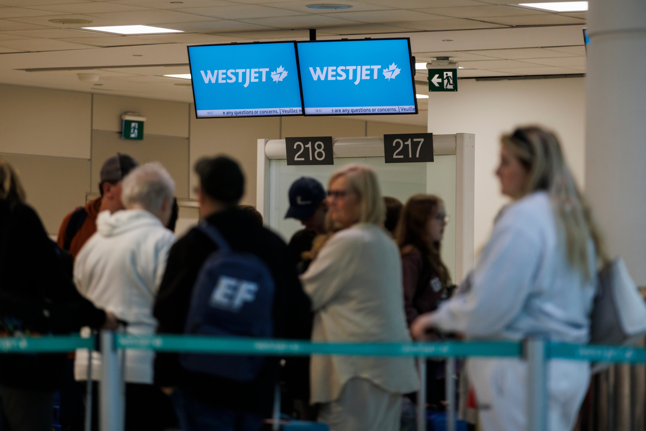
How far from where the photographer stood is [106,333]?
5836 millimetres

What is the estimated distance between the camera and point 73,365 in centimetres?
900

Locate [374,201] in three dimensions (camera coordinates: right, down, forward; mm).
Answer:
(201, -55, 6883)

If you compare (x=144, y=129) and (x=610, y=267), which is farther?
(x=144, y=129)

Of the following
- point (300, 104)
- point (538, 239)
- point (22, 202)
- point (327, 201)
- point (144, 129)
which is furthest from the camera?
point (144, 129)

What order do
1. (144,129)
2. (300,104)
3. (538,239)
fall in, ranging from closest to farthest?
1. (538,239)
2. (300,104)
3. (144,129)

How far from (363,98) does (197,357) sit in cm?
968

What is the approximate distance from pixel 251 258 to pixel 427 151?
962cm

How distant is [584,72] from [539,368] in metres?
15.2

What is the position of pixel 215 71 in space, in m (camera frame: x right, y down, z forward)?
(-0.95, -1.26, 15.55)

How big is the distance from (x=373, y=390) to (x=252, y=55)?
867 centimetres

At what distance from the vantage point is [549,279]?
520cm

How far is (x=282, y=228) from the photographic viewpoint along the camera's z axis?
16.7 m

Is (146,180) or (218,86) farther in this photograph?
(218,86)

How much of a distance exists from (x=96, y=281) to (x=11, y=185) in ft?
1.91

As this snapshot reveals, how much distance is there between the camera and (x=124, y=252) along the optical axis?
6.70 metres

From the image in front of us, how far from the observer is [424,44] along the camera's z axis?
17812mm

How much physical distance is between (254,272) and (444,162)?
34.2 ft

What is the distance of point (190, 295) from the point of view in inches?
214

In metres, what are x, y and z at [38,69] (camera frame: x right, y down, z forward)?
(-3.58, -1.84, 22.27)

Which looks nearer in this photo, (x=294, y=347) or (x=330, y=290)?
(x=294, y=347)

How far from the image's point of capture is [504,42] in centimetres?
1709

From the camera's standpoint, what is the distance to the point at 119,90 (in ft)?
85.7
